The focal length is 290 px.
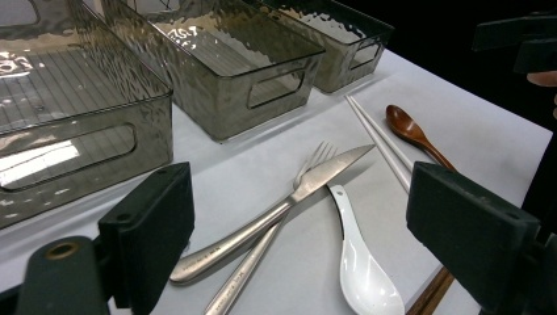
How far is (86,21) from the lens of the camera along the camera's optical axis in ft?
1.050

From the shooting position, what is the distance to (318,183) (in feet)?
0.869

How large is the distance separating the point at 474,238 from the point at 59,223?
24.8 cm

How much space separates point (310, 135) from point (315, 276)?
168mm

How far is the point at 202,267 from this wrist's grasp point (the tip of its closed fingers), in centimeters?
12.8

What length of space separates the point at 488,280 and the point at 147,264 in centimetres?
7.9

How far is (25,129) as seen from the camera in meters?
0.161

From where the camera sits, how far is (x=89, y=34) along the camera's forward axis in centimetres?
32.8

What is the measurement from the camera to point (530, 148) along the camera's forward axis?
0.426 metres

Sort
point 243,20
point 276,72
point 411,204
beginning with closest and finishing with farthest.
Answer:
point 411,204, point 276,72, point 243,20

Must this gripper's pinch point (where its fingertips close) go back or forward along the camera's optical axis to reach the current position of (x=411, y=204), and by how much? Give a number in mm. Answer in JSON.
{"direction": "back", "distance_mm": 21}

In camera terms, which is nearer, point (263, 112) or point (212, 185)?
point (212, 185)

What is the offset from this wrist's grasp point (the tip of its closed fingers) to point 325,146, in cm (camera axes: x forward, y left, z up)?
(21.5, -4.4, 2.1)

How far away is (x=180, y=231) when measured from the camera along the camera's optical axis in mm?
83

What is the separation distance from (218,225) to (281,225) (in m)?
0.053

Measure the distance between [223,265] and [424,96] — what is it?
42.7cm

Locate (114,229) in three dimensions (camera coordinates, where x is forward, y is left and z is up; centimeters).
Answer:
(5.9, 3.4, -1.5)

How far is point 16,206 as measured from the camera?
0.187 m

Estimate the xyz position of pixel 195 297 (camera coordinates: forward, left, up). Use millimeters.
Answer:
(189, 55, -93)

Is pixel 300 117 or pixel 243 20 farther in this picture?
pixel 243 20

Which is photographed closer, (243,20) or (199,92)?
(199,92)

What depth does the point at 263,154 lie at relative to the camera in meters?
0.299

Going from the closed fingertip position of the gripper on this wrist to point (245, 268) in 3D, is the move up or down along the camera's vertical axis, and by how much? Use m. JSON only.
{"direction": "down", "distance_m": 0.073}

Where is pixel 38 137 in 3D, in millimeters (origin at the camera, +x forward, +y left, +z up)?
(169, 143, 12)

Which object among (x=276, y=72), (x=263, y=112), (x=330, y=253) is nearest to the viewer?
(x=330, y=253)

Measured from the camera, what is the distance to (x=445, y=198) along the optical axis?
0.256ft

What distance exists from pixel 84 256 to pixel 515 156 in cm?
50.8
